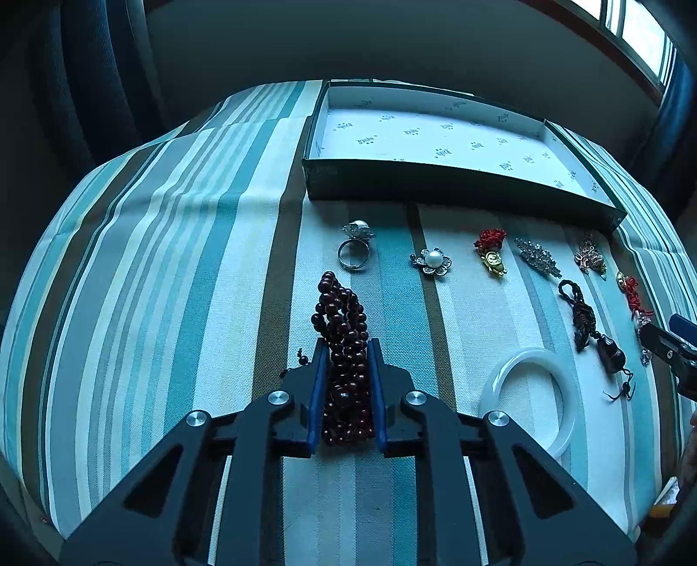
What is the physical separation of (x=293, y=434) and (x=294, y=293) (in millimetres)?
95

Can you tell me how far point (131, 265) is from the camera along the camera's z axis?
0.158 meters

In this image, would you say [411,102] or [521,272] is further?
[411,102]

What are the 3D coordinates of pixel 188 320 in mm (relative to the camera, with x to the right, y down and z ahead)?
(-95, 22, 138)

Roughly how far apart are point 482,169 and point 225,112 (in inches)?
16.42

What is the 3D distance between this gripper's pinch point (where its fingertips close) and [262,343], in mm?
44

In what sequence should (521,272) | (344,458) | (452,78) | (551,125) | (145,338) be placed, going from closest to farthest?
(344,458), (145,338), (521,272), (551,125), (452,78)

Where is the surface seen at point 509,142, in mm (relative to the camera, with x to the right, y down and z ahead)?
(211, -182, 268)

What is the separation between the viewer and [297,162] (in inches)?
8.68

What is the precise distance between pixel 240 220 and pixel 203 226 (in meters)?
0.032

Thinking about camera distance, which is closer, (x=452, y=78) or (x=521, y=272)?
(x=521, y=272)

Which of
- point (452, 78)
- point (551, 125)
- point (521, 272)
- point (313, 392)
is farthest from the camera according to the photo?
point (452, 78)

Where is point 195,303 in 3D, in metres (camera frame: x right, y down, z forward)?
(-0.093, 0.013, 0.144)

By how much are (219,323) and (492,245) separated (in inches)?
7.06

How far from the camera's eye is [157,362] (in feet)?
0.400

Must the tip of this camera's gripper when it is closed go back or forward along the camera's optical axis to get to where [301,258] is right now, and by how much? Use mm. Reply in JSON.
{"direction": "forward", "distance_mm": 32}

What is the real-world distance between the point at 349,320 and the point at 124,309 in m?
0.158

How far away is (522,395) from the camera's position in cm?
11.4

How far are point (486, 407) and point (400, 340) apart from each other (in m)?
0.059

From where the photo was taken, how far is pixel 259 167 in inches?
8.59

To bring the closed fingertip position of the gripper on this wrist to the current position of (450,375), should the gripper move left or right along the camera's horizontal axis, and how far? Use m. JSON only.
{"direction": "right", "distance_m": 0.052}

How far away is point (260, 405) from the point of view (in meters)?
0.068

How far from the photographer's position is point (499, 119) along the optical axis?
289 millimetres

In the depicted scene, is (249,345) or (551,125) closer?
(249,345)

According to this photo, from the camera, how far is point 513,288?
15.1cm

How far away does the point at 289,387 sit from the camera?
0.267 feet

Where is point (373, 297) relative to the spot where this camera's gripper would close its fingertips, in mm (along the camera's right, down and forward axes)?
(14, -26, 17)
